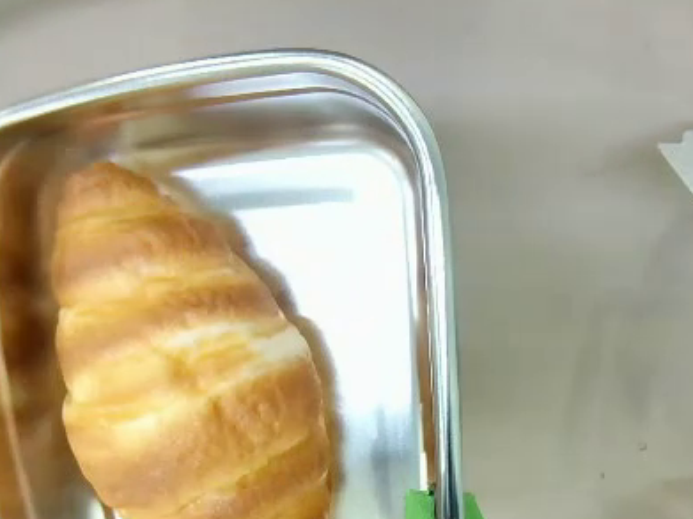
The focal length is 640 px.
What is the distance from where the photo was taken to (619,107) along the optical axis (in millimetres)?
295

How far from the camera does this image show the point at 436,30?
0.311 meters

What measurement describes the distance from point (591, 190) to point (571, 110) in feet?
0.135

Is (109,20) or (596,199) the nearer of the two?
(596,199)

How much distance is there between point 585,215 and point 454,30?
0.114 meters

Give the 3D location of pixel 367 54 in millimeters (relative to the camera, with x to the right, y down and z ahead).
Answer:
(9, -106, 319)

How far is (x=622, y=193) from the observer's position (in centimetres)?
29.7

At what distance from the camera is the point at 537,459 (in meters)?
0.313

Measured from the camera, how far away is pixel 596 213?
0.300 metres

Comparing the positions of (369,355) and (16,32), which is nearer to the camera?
(369,355)

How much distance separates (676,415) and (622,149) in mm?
141

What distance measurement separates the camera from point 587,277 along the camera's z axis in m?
0.303

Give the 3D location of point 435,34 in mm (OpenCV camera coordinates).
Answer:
(43, -115, 312)

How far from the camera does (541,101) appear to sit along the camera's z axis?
303mm

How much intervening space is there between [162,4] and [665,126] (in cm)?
28.0

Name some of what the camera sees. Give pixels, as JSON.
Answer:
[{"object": "steel tub", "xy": [433, 248]}]

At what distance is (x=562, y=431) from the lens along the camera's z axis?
310 millimetres

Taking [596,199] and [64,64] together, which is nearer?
[596,199]
